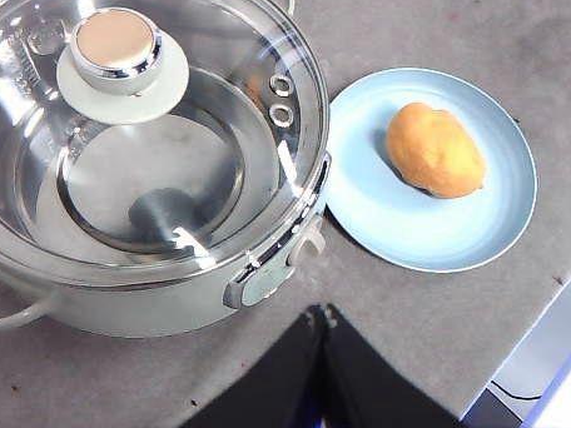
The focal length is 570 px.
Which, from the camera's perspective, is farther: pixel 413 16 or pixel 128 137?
pixel 413 16

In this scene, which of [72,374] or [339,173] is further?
[339,173]

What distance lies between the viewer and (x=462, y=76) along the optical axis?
562mm

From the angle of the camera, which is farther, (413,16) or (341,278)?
(413,16)

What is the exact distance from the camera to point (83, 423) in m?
0.412

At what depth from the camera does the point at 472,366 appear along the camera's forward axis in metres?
0.449

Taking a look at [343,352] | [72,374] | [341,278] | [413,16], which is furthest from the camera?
[413,16]

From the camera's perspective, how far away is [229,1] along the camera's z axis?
1.326 ft

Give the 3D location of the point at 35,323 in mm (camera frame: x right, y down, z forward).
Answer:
(-184, 81, 436)

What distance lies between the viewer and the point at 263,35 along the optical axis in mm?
401

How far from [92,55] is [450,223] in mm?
320

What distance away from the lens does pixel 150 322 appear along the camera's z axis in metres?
0.369

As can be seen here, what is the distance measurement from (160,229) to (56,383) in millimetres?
131

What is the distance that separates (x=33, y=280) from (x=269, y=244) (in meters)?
0.130

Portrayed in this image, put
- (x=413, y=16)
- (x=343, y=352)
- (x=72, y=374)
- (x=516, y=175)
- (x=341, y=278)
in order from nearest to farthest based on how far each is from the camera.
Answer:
(x=343, y=352)
(x=72, y=374)
(x=341, y=278)
(x=516, y=175)
(x=413, y=16)

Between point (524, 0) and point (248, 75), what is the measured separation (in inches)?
14.44

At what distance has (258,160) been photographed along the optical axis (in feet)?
1.499

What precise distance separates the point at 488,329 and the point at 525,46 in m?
0.311

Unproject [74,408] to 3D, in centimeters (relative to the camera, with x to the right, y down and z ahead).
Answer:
(-14.8, 13.8, 41.6)

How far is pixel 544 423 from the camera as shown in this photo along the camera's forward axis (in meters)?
0.440

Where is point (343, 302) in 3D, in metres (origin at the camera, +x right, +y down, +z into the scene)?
(0.047, 0.072, 0.461)

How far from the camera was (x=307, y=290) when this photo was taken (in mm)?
462

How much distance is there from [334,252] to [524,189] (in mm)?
181
